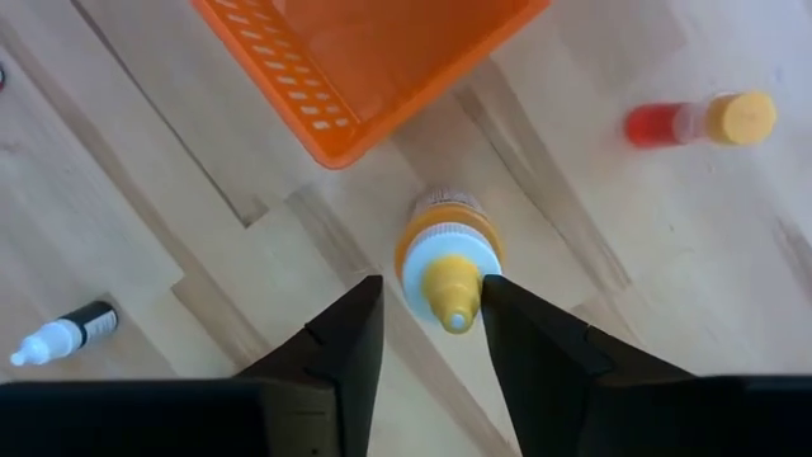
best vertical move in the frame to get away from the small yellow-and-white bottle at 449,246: down
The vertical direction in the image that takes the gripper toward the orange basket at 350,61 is up.
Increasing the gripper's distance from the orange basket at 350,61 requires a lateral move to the right.
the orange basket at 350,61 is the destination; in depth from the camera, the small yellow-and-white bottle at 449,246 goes farther
